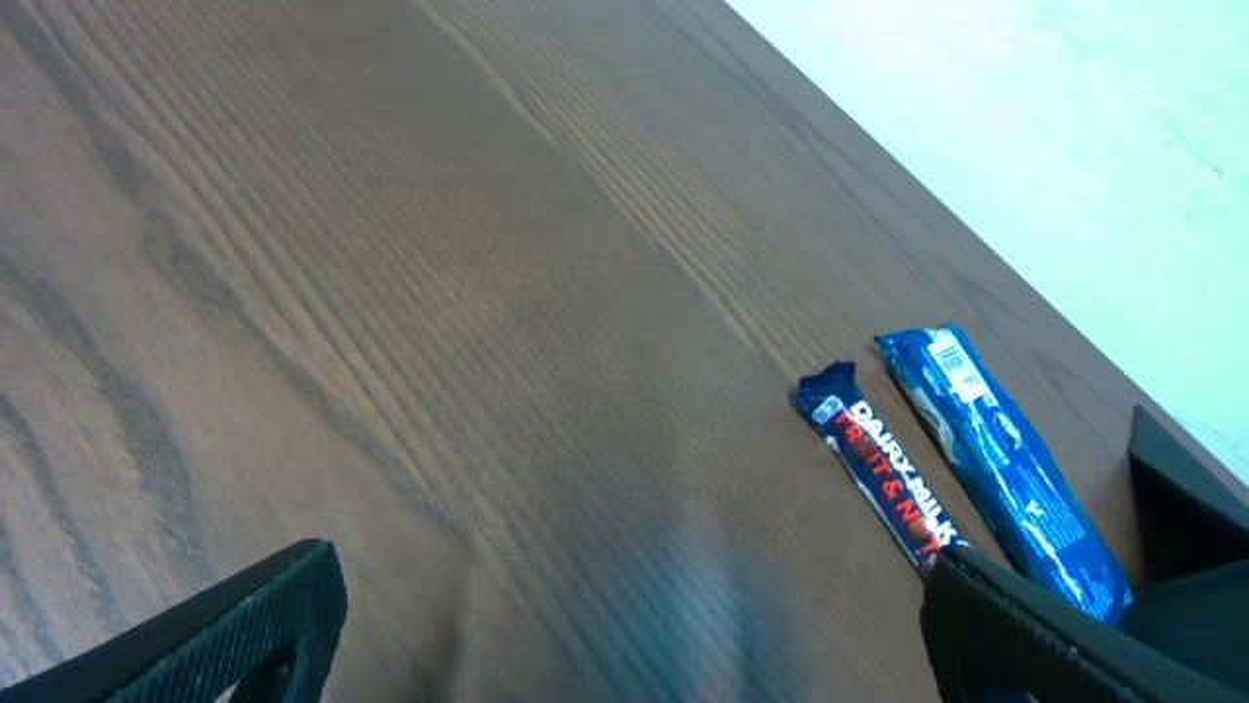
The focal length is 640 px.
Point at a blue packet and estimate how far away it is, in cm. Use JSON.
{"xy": [978, 426], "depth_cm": 33.2}
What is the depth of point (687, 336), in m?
0.320
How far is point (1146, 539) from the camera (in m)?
0.403
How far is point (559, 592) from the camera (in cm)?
21.8
